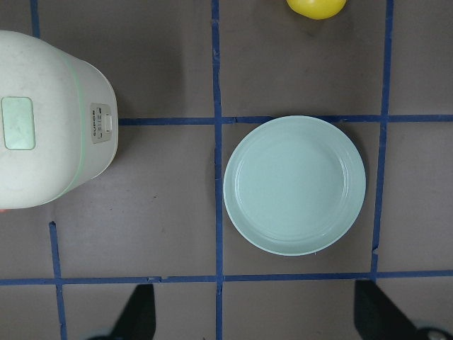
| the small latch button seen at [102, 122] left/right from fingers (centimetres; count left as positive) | 15.6 |
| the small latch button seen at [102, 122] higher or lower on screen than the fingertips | higher |
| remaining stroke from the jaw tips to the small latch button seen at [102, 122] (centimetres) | 22.6 |
